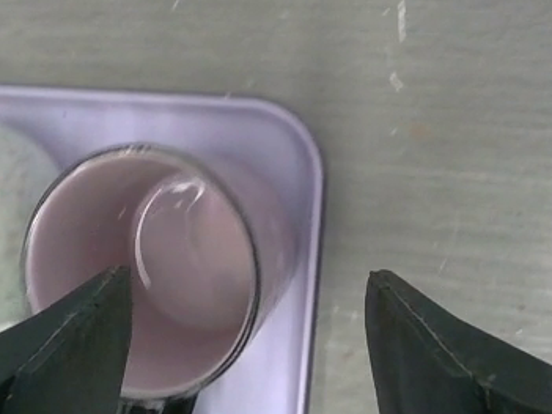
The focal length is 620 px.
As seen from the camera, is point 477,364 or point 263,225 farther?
point 263,225

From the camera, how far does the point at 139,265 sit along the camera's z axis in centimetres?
29.9

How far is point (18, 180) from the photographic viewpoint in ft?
0.824

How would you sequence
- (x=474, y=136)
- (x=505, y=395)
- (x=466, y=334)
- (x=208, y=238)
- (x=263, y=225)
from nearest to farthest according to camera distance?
(x=505, y=395), (x=466, y=334), (x=263, y=225), (x=474, y=136), (x=208, y=238)

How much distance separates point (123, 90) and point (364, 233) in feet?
0.443

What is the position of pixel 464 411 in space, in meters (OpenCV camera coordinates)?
(0.025, 0.027, 0.083)

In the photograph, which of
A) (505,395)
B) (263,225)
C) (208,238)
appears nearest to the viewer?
(505,395)

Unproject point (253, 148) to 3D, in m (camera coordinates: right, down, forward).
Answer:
(-0.010, -0.027, 0.285)

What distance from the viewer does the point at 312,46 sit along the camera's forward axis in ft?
0.925

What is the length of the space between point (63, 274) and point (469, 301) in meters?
0.172

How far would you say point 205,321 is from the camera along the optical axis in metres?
0.293

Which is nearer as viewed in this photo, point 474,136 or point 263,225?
point 263,225

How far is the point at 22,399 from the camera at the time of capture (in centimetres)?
8.2

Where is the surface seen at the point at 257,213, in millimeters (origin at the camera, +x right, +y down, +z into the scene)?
(-7, 2, 221)

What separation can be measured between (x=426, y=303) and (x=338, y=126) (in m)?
0.172

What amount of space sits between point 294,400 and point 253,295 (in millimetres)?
109

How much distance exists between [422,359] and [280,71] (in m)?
0.204

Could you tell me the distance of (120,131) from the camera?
0.983ft

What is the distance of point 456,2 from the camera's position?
0.881 ft

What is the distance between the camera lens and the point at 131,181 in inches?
10.23

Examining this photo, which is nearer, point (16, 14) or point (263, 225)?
point (263, 225)

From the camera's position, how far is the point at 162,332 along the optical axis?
0.888ft

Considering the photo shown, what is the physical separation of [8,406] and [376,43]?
235 mm
